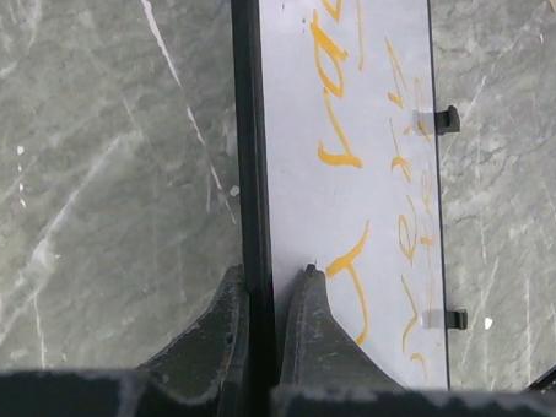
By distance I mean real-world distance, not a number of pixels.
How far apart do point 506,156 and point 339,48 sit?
1.072 ft

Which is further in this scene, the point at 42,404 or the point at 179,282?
the point at 179,282

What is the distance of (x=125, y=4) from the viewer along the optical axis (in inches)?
12.98

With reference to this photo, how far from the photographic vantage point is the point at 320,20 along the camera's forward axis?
0.542 ft

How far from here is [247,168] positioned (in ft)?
0.413

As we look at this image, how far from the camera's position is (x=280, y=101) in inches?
5.39

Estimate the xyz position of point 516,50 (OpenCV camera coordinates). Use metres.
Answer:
(0.212, -0.140, 0.461)

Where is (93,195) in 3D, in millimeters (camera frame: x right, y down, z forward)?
(-108, -8, 317)

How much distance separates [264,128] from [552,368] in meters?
0.456

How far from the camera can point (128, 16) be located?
1.082ft

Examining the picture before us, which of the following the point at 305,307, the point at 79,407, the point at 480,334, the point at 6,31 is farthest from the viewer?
the point at 480,334

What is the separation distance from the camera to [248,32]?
12.7cm

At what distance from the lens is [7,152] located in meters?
0.301

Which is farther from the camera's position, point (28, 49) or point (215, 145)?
point (215, 145)

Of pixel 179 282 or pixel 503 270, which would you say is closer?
pixel 179 282

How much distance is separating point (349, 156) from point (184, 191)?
0.183m

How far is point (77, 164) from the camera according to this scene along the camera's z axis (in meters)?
0.315

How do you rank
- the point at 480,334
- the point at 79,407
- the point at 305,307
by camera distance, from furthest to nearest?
the point at 480,334 → the point at 305,307 → the point at 79,407

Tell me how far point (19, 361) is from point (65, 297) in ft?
0.137

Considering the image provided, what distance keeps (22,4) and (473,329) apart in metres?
0.393

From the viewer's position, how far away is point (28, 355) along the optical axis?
0.985ft

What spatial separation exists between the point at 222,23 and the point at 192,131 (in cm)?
7.6

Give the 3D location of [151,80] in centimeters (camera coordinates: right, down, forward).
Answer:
(-7.8, -8.0, 33.4)
